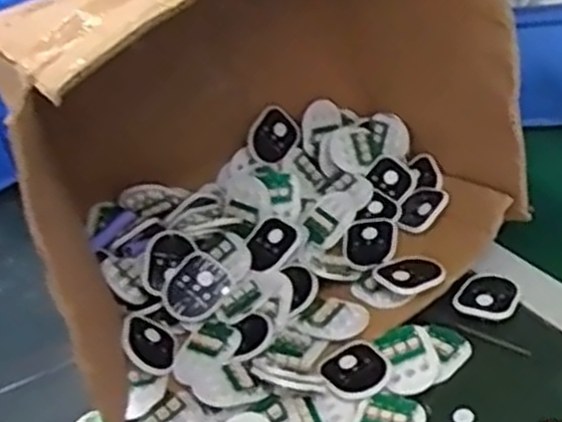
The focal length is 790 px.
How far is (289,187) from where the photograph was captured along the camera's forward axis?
760mm

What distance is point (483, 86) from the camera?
24.84 inches

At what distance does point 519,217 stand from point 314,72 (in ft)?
0.823

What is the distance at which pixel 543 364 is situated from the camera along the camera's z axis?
593mm

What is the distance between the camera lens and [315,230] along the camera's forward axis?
0.755m

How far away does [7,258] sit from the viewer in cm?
87.4

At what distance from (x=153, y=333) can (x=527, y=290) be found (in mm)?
316

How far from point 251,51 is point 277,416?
321 millimetres

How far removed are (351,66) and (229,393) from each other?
0.353m

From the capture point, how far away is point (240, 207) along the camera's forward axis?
2.491 feet

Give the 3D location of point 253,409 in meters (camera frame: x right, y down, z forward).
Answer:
(-0.020, 0.146, 0.590)

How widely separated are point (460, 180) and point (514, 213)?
77 mm

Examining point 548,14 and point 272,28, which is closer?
point 272,28

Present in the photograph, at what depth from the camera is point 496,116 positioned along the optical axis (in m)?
0.634

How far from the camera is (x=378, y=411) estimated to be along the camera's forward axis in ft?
1.845

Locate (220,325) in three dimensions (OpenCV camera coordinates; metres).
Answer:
(-0.049, 0.095, 0.666)

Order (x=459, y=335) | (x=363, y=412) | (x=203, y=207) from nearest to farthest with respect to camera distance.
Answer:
1. (x=363, y=412)
2. (x=459, y=335)
3. (x=203, y=207)

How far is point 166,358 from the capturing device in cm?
67.2

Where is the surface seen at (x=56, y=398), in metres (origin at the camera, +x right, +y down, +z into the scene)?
(-0.180, 0.151, 0.663)

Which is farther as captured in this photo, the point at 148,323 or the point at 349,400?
the point at 148,323

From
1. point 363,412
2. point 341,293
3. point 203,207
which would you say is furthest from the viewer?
point 203,207

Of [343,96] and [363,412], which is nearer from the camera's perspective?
[363,412]

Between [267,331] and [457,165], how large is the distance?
0.775 ft
